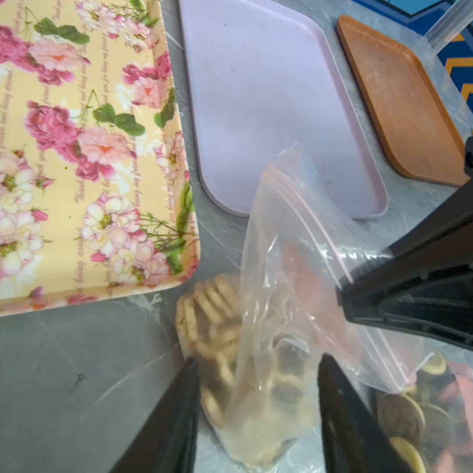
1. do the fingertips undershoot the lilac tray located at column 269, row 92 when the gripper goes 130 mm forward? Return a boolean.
True
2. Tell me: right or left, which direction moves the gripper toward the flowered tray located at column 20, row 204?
Left
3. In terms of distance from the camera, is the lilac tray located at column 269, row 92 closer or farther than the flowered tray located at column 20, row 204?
Farther
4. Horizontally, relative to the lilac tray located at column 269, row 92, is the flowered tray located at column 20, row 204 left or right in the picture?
Left
